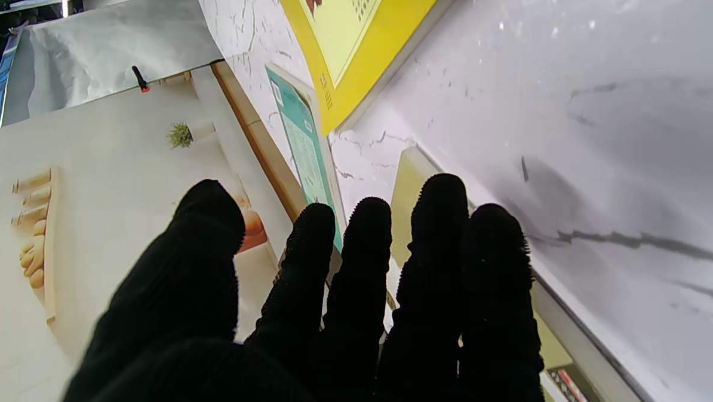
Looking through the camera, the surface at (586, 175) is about 10 cm away.
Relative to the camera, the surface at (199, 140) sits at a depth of 88 cm.
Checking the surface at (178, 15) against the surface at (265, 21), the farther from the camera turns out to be the surface at (178, 15).
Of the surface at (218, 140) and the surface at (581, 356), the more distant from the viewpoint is the surface at (218, 140).
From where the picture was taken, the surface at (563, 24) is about 9 cm away.
